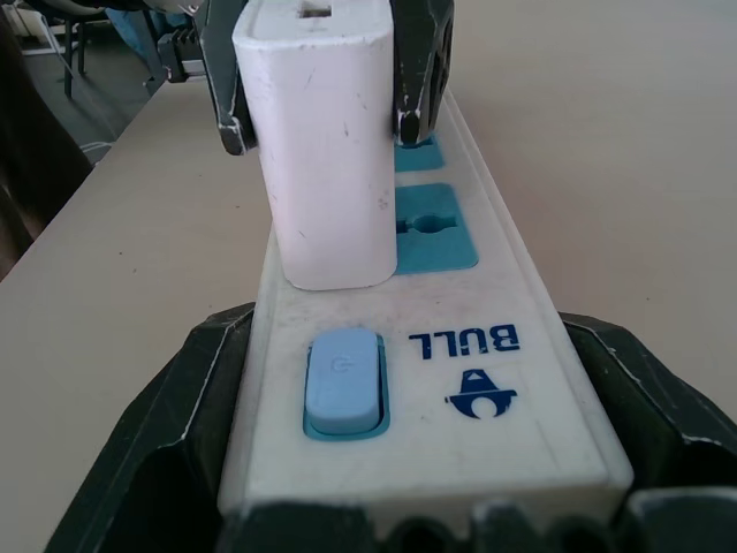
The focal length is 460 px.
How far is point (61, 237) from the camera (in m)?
0.182
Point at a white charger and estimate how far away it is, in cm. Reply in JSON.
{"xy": [329, 161], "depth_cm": 7.3}
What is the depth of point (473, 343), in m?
0.075
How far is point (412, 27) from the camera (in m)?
0.075
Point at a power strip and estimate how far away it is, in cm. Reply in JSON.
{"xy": [461, 380], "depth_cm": 7.1}
